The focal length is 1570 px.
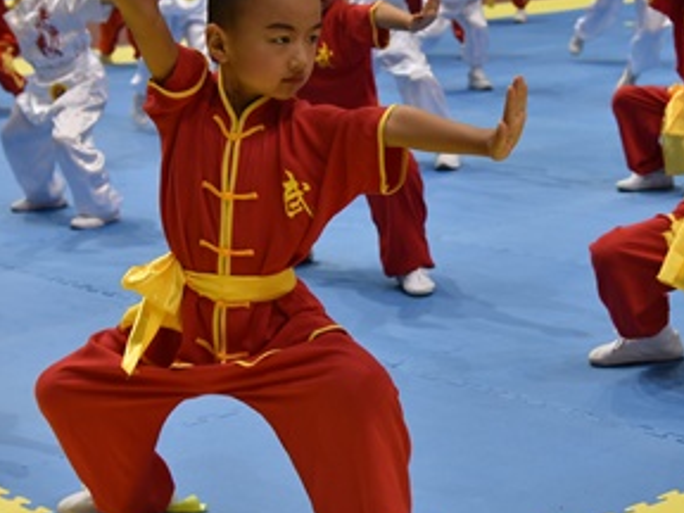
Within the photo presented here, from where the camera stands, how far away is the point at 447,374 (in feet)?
18.0

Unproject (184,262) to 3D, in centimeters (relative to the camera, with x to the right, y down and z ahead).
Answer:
(-40, 1, 401)

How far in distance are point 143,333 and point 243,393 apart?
0.31 m

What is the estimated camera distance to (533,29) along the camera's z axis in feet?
51.8

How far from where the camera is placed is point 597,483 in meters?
4.39

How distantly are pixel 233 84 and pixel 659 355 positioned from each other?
7.14 feet

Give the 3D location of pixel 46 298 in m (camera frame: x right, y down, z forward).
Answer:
(-1.26, 0.18, 6.77)

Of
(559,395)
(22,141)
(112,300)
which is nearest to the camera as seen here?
(559,395)

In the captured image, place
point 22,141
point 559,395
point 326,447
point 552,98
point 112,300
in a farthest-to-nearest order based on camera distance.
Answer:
point 552,98 → point 22,141 → point 112,300 → point 559,395 → point 326,447

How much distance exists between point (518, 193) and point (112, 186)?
243cm

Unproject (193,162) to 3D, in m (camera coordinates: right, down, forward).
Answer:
(-0.37, -0.23, 3.93)

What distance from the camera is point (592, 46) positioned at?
1414 centimetres

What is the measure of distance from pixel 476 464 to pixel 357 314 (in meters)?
1.78

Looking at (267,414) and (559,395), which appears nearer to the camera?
(267,414)

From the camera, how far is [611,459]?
4570 mm

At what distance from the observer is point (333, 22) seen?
640 centimetres

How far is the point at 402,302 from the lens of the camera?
645 cm

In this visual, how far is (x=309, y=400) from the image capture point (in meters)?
3.75

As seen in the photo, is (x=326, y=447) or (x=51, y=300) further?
(x=51, y=300)

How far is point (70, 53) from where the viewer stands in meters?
8.45

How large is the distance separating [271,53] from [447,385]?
1865 mm

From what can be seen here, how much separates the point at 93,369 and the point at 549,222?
408 centimetres

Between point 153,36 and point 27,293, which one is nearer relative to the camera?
point 153,36
